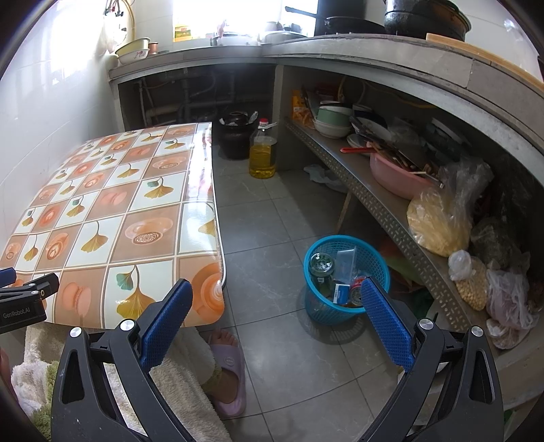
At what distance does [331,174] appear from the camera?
1.179 meters

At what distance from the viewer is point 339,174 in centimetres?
68.6

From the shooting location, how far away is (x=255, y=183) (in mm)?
1183

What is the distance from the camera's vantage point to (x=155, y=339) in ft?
0.210

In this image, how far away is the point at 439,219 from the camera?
1.267ft

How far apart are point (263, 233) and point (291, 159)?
22.13 inches

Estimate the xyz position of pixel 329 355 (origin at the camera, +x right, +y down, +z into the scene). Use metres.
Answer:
(0.159, 0.407, 0.547)

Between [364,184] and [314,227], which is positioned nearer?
[364,184]

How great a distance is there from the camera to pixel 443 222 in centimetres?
37.8

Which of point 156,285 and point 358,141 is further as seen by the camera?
point 358,141

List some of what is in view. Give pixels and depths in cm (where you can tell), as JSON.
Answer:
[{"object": "glass jar", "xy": [321, 269]}, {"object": "perforated metal shelf", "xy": [391, 211], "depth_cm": 49.3}, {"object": "oil bottle", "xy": [262, 153], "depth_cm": 113.5}, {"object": "dark pot", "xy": [236, 136], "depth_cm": 122.1}, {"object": "blue plastic basket", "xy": [343, 299], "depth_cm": 45.0}]

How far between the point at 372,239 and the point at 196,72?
139.3 cm

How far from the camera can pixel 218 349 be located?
494 millimetres

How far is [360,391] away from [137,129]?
1964 millimetres

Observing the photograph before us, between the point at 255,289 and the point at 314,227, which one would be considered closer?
the point at 255,289

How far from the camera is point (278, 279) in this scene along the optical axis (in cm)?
74.6

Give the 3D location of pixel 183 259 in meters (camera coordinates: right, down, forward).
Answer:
(-0.103, 0.039, 0.211)

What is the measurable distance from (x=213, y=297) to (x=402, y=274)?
2.230ft
